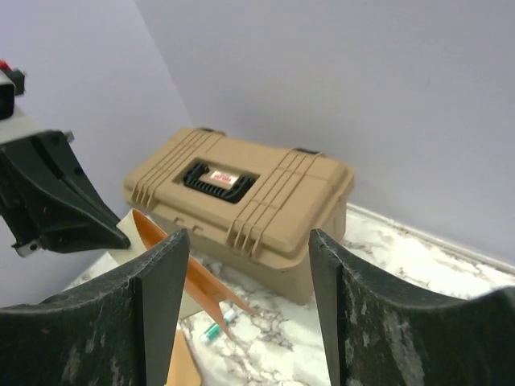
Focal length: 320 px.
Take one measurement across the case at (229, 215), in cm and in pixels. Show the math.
Physical span ~ 26.9 cm
Edges: (209, 255), (265, 146)
Apparent span = sqrt((265 - 209)**2 + (255 - 146)**2) = 123 px
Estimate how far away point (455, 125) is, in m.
0.484
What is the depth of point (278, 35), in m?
0.577
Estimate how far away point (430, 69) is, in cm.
45.4
